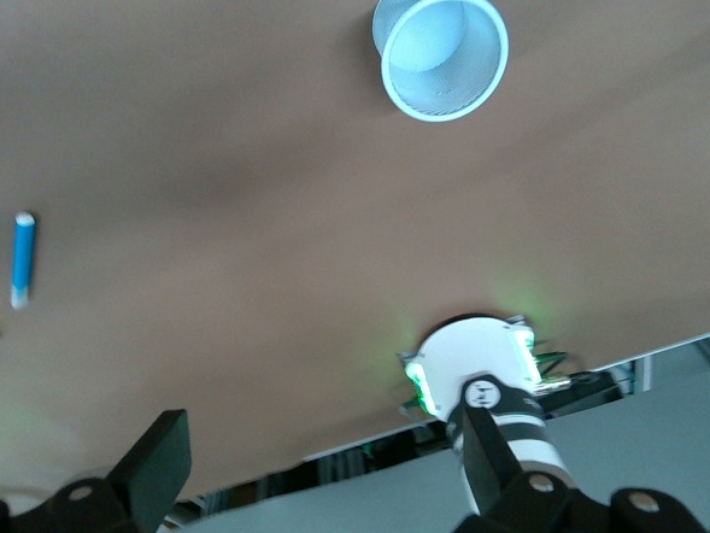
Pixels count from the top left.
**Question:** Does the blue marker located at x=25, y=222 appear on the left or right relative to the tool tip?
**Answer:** left

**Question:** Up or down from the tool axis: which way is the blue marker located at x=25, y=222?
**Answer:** up

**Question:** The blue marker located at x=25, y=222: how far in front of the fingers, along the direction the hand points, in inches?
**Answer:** 12.2

